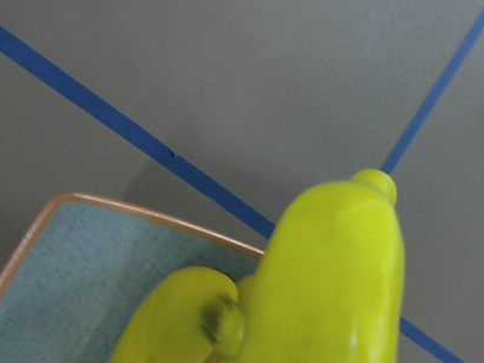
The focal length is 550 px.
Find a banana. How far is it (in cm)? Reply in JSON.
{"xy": [318, 348], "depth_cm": 13.5}
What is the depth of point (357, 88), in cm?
36.2
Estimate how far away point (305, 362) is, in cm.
13.4
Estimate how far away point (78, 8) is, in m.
0.28
